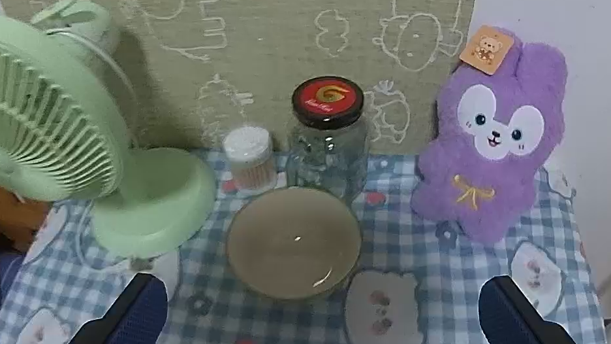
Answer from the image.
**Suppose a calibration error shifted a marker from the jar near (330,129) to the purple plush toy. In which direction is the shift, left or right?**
right

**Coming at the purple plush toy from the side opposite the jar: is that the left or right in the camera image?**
right

